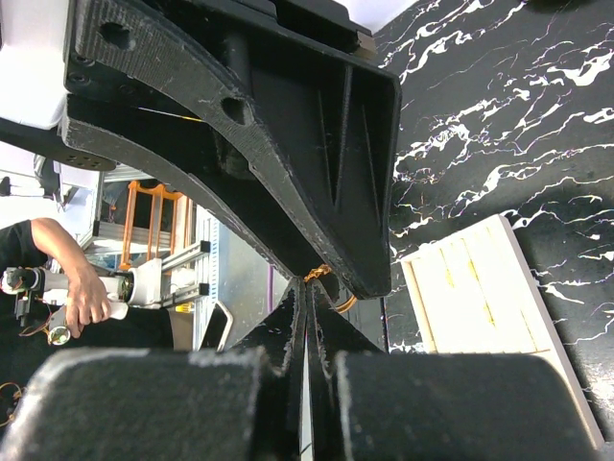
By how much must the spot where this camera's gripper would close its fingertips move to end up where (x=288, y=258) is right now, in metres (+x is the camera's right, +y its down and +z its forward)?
(-0.007, -0.009, 0.005)

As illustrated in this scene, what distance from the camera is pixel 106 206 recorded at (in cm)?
222.9

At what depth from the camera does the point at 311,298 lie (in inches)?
4.63

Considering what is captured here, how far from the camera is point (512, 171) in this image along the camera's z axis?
1.404ft

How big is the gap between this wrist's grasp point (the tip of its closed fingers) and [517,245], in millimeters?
340

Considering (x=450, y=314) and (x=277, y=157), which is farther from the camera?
(x=450, y=314)

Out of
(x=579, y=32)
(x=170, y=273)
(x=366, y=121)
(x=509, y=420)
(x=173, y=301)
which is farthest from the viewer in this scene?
(x=170, y=273)

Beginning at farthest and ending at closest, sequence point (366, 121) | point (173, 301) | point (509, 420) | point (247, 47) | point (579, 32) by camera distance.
point (173, 301), point (579, 32), point (366, 121), point (247, 47), point (509, 420)

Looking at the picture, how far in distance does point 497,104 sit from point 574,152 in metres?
0.11

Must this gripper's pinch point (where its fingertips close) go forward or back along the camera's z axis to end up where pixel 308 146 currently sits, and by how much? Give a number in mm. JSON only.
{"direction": "back", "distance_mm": 25}

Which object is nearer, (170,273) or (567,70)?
(567,70)

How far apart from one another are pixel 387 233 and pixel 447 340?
35.4 cm

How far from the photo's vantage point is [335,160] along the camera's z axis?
12.6 cm

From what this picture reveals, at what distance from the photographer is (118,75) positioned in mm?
118

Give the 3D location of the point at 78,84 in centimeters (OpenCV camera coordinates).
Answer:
(-7.4, -4.8, 11.9)

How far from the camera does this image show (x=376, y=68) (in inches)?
5.09

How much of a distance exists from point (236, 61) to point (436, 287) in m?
0.41

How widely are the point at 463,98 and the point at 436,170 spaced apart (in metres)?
0.10

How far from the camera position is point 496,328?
403mm

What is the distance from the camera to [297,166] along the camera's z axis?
11.9 cm

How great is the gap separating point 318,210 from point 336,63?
0.158ft

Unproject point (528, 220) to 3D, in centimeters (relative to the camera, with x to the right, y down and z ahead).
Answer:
(23.8, -1.5, 40.8)

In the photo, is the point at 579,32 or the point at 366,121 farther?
the point at 579,32

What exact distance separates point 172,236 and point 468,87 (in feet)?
7.06

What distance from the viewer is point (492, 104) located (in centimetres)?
45.7

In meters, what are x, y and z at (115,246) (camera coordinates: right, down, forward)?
(-1.175, 0.071, 2.249)

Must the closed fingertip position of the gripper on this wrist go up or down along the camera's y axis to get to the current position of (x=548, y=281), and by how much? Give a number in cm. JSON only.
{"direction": "down", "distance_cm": 3.0}
